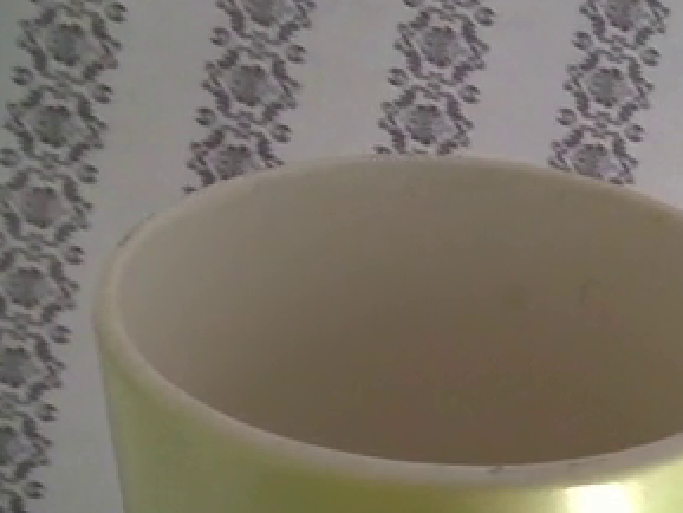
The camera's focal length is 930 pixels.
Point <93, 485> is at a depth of seventy centimetres.
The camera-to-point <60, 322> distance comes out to seventy centimetres.
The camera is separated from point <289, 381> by fifteen centimetres.
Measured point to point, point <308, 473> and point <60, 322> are sixty-six centimetres apart.
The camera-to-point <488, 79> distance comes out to seventy-two centimetres.
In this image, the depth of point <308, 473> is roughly eight centimetres.
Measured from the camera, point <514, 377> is fifteen centimetres away.
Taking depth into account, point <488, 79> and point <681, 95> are sixteen centimetres apart.
